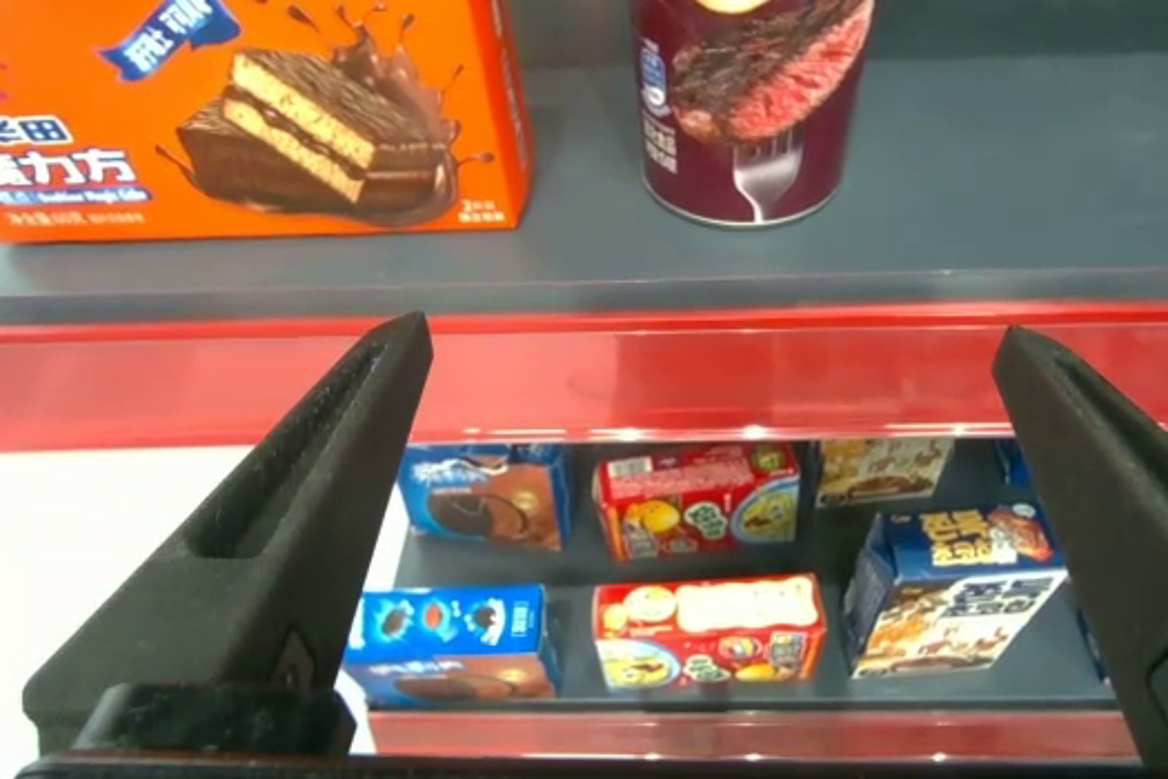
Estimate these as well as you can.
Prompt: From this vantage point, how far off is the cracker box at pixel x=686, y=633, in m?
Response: Approx. 0.469 m

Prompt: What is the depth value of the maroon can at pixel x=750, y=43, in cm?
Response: Approx. 18.6 cm

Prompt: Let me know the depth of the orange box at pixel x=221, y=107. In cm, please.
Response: Approx. 20.1 cm

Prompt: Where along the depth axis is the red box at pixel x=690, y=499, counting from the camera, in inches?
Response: Approx. 21.4 in

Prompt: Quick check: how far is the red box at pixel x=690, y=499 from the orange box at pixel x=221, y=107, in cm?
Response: Approx. 40.7 cm

